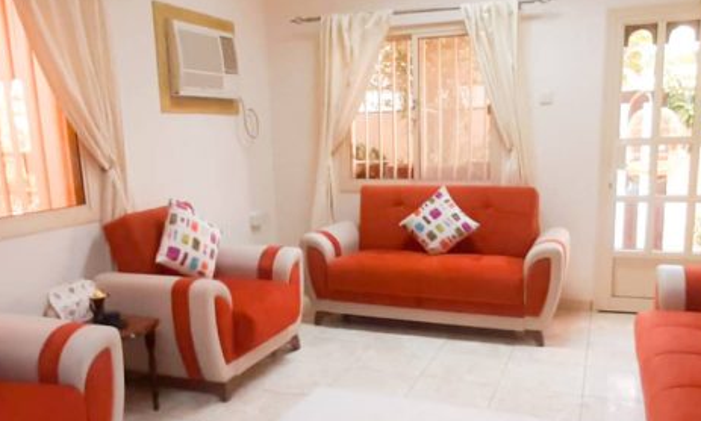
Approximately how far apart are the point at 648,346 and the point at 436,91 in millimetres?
2651

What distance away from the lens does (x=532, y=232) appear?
415cm

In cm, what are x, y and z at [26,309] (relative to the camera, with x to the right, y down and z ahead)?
(-153, 48, 301)

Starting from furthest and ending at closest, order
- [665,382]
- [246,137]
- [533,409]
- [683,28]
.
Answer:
[246,137] > [683,28] > [533,409] > [665,382]

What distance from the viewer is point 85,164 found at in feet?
11.0

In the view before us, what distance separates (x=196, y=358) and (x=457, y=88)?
8.77ft

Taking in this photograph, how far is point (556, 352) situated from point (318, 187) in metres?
2.13

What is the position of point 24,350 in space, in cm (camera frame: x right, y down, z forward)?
(-115, 50, 223)

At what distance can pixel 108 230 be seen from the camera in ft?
11.0

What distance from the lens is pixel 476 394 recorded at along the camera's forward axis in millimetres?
3063

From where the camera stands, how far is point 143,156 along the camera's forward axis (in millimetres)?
3722

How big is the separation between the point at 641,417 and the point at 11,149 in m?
3.17

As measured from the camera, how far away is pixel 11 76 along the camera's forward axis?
3071 mm

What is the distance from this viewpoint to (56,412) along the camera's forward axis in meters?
2.03

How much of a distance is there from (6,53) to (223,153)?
1.64m

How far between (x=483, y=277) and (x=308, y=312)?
141cm

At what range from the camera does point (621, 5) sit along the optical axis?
13.6ft

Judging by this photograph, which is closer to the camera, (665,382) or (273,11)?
(665,382)

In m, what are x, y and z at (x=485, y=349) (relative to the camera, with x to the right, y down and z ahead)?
(0.81, 0.84, 3.72)

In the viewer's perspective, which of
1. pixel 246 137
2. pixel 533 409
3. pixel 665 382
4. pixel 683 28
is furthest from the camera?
pixel 246 137

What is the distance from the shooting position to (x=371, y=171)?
489cm

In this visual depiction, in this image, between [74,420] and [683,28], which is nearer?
[74,420]

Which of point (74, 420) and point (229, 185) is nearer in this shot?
point (74, 420)
